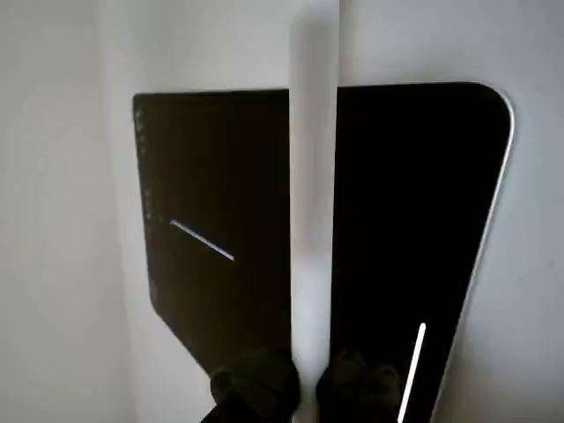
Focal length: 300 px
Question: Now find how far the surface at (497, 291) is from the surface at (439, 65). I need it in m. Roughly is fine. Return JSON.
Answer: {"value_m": 0.07}

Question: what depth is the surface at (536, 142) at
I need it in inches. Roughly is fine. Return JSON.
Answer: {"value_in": 3}

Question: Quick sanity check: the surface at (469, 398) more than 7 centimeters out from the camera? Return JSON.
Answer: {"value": true}

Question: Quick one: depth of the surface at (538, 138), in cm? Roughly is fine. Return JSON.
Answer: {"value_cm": 8}

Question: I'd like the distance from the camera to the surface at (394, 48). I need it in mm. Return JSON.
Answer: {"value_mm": 99}

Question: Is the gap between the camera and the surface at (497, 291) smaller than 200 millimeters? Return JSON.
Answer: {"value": true}

